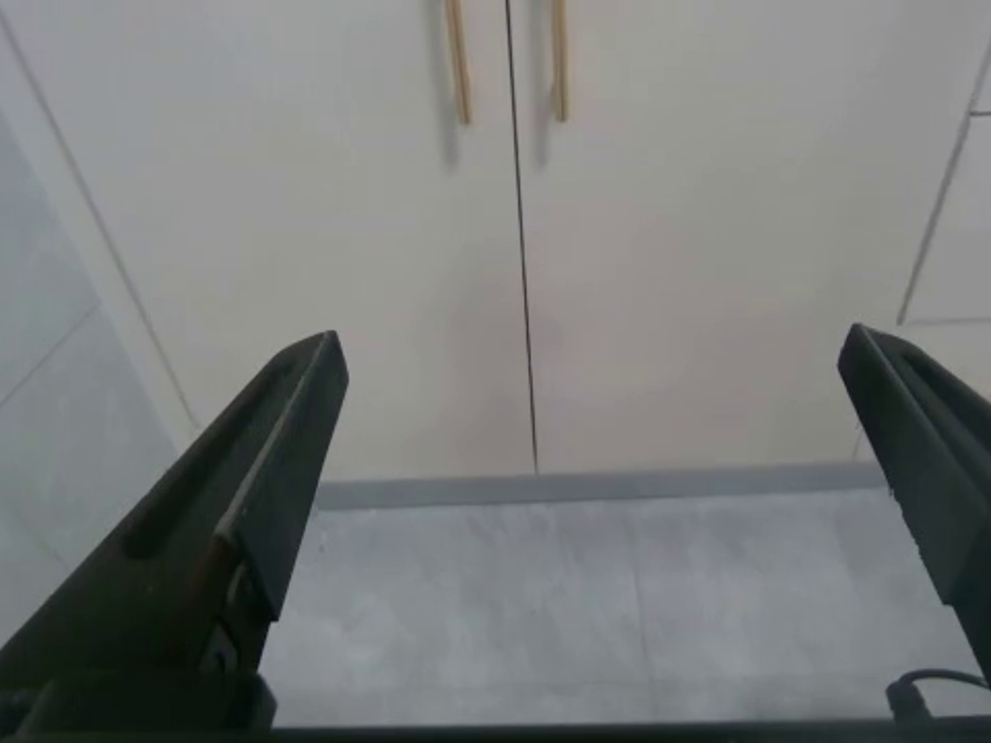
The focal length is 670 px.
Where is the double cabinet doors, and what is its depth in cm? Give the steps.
Position in the image: (717, 228)
Opposite edges: (110, 239), (919, 239)
Size in pixels = 919 − 110 = 809 px
Actual size ≈ 81.0 cm
Depth = focal length × actual size / size in pixels = 670 × 81.0 / 809 = 67.1 cm
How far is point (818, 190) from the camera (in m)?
0.643
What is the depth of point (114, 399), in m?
0.702
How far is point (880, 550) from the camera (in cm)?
90.2
